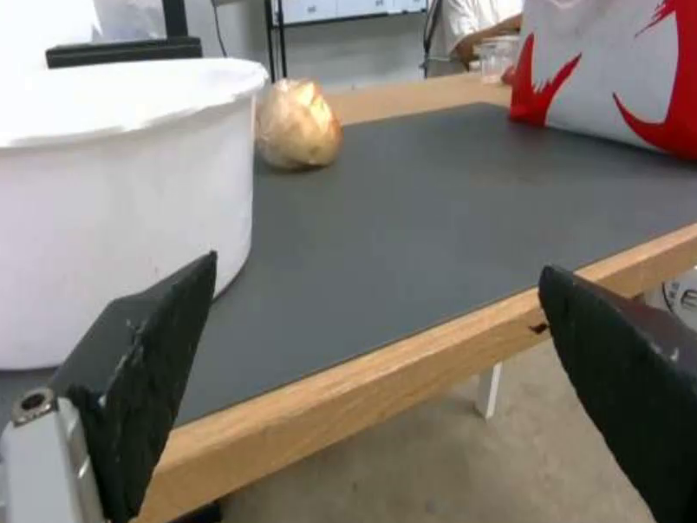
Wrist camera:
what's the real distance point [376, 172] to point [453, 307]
21.1 cm
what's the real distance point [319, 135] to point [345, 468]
91.1 cm
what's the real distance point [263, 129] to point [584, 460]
119.7 cm
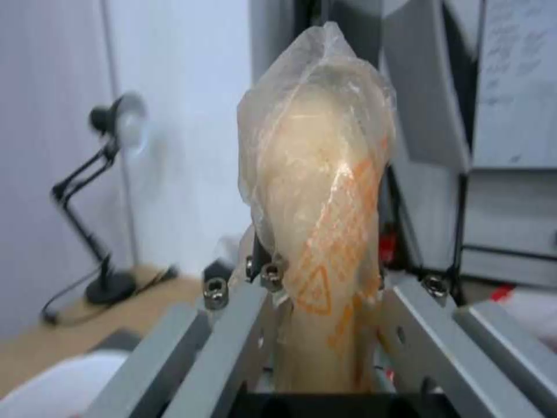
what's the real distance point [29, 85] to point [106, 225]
46.6 cm
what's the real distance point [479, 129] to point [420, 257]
101.3 cm
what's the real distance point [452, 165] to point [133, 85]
153.6 cm
